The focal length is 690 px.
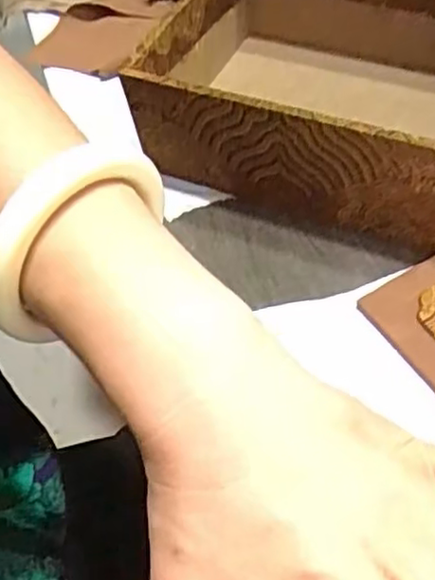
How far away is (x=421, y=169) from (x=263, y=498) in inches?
6.65

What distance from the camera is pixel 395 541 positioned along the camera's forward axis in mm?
210

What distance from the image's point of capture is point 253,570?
20.7cm

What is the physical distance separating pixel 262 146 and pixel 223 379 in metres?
0.161

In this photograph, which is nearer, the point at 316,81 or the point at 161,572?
the point at 161,572

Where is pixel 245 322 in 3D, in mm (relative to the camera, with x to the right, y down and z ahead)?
(10, 11, 229)

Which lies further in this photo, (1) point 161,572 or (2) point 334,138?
(2) point 334,138

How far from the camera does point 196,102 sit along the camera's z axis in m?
0.343

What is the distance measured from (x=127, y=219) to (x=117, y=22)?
28.9 centimetres

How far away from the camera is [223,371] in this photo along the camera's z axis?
217 mm

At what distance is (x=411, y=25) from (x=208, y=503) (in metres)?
0.312

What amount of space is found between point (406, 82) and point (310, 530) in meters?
0.294

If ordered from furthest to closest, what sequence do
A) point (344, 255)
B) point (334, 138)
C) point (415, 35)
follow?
point (415, 35) > point (344, 255) > point (334, 138)

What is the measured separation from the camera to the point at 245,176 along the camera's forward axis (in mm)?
364

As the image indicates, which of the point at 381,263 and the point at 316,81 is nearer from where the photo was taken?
the point at 381,263

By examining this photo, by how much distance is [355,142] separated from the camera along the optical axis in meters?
0.308

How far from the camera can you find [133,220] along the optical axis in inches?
9.48

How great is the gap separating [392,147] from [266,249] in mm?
88

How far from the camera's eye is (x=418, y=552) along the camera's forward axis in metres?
0.210

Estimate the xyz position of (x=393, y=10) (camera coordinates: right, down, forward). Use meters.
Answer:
(0.102, -0.161, 0.397)

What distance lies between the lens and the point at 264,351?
225mm

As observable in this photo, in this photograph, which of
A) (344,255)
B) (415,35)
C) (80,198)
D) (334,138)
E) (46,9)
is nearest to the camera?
(80,198)

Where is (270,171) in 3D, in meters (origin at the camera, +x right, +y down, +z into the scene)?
(0.027, -0.061, 0.352)
